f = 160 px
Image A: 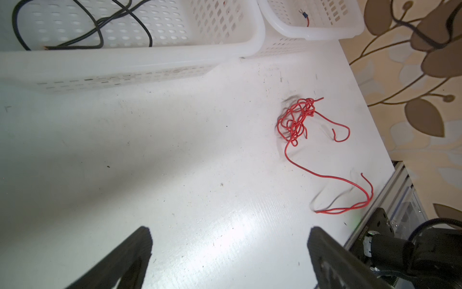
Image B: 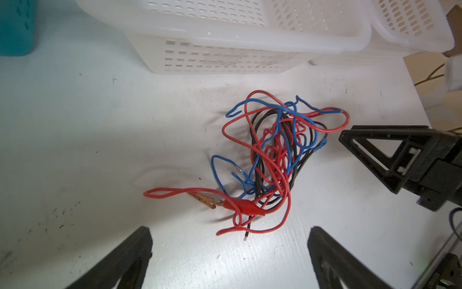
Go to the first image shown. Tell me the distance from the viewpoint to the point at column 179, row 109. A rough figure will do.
23 cm from the camera.
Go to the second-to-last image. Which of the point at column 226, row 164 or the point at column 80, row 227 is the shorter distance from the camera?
Looks like the point at column 80, row 227.
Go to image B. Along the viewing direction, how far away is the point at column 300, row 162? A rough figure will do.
Somewhere near 19 cm.
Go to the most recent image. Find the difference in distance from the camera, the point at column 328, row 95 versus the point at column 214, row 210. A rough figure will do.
11 cm behind.
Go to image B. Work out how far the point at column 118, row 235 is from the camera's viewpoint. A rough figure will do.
15 cm.
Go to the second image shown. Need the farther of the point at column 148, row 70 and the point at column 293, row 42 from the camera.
It would be the point at column 148, row 70.
